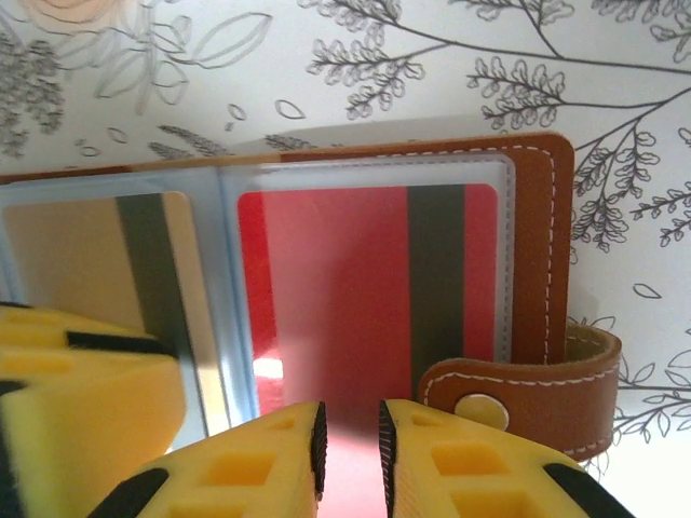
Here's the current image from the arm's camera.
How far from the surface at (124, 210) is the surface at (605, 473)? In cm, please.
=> Roughly 13.0 cm.
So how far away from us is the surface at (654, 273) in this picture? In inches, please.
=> 3.4 in or so.
